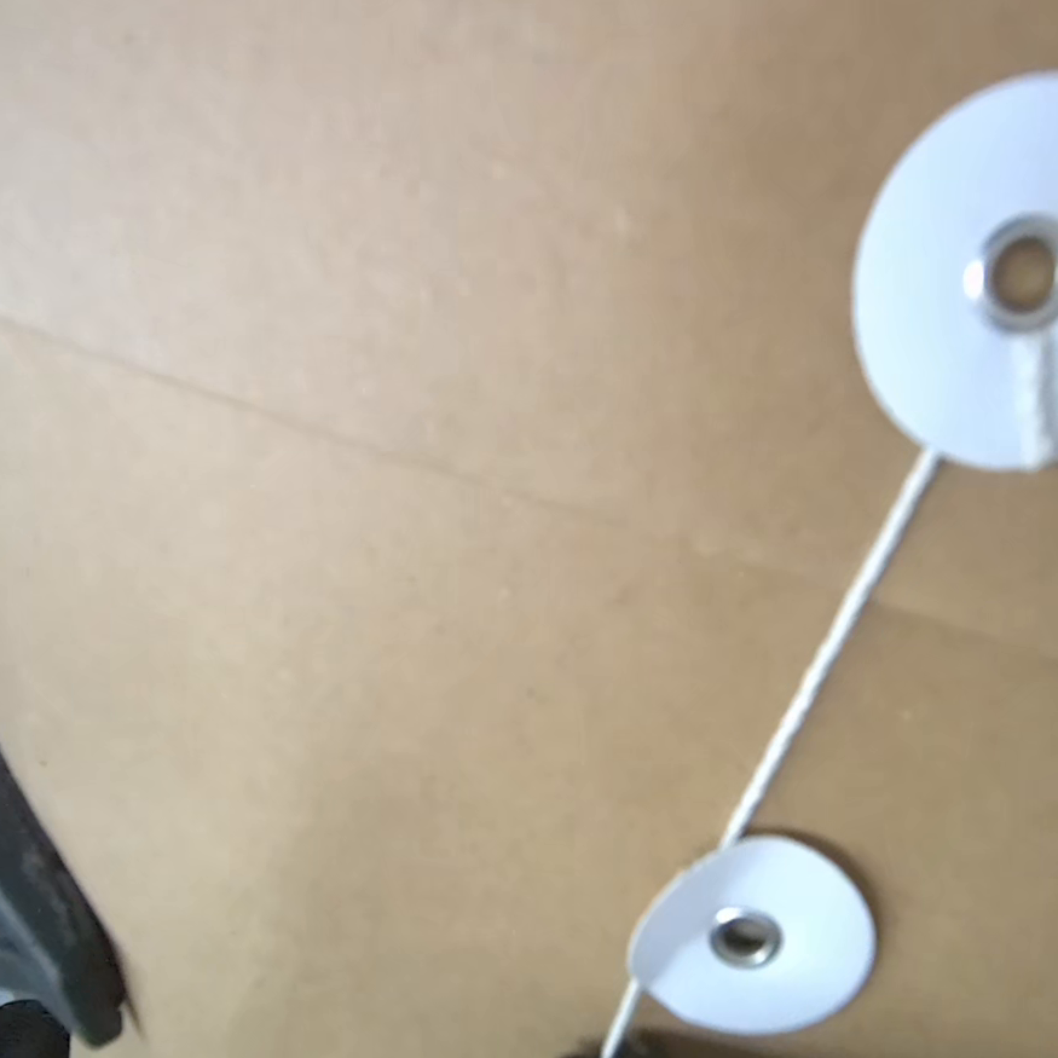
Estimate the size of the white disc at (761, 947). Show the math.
Real span ≈ 1.8 cm
Endpoints: (685, 871), (829, 1016)
Span in pixels = sqrt((829 - 685)^2 + (1016 - 871)^2) = 204 px
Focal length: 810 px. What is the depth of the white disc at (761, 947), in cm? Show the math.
Distance from the camera = focal length * real span / span in pixels = 810 * 1.8 / 204 = 7.1 cm
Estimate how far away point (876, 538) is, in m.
0.061
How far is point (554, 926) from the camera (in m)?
0.084
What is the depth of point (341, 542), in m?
0.076
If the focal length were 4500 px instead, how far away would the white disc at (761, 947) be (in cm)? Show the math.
Distance from the camera = focal length * real span / span in pixels = 4500 * 1.8 / 204 = 39.7 cm
